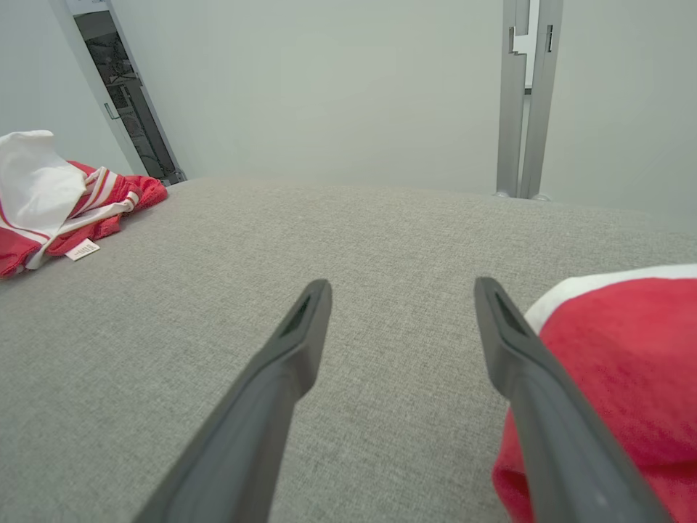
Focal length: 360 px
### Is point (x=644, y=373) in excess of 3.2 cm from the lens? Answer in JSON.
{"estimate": true}

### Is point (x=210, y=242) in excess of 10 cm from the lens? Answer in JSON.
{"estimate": true}

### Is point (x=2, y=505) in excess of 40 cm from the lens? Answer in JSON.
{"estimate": false}

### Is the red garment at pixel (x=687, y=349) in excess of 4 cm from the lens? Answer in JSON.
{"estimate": true}

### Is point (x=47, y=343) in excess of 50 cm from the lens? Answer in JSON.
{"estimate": false}

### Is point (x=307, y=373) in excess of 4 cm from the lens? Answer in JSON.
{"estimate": true}

